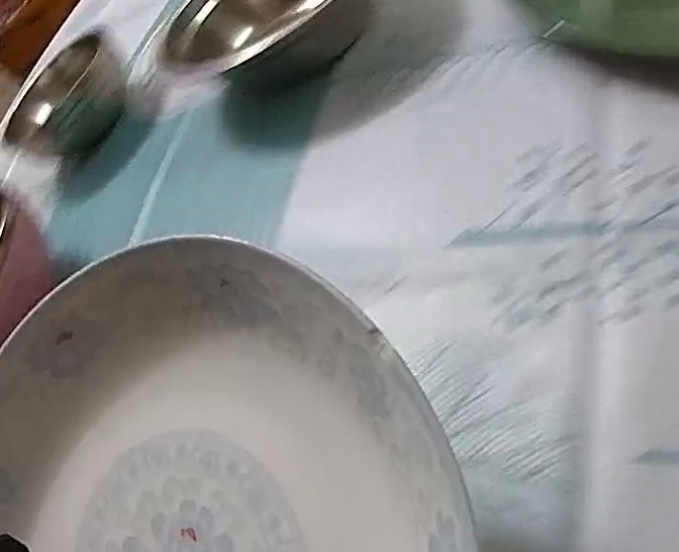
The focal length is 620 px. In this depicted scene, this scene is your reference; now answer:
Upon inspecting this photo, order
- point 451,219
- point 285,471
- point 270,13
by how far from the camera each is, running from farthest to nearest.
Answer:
point 270,13
point 451,219
point 285,471

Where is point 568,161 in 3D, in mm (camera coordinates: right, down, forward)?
(89, -50, 238)

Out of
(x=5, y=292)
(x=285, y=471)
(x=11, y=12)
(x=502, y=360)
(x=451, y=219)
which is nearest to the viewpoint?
(x=285, y=471)

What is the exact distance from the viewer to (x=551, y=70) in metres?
0.268

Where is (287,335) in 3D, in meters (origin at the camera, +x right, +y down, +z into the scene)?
(-0.013, 0.014, 0.154)

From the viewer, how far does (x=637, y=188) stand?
0.714 feet

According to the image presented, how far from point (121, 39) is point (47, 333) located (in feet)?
1.526

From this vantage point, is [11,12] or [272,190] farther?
[11,12]

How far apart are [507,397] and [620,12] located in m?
0.203

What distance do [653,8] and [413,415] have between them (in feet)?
0.831

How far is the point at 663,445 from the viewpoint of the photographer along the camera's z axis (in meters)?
0.168

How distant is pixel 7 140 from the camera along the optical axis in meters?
0.434

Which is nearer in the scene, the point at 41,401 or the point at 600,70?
the point at 41,401

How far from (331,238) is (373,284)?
0.036m

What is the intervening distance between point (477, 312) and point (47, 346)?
149mm

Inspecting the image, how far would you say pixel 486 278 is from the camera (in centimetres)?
22.9

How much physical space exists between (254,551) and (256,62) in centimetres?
24.7

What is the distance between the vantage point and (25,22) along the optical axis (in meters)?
2.158

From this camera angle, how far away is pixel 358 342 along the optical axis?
0.133 m

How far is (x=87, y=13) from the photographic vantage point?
0.671m

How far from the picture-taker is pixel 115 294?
0.173 metres

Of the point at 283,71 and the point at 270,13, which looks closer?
the point at 283,71

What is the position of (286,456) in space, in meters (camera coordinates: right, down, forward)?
(-0.014, 0.044, 0.149)
